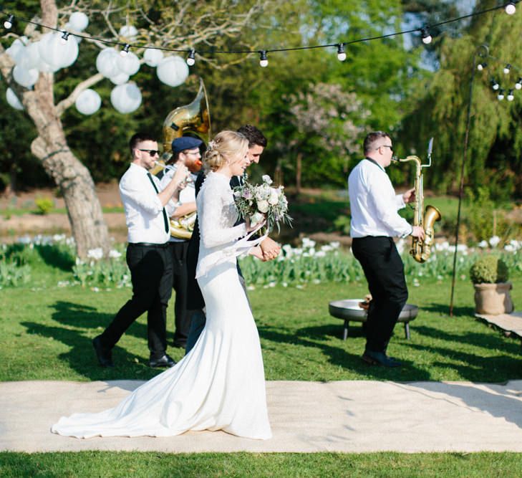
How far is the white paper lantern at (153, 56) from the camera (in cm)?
1126.6
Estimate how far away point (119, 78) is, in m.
11.117
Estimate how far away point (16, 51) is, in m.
10.734
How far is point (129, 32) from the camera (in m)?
12.250
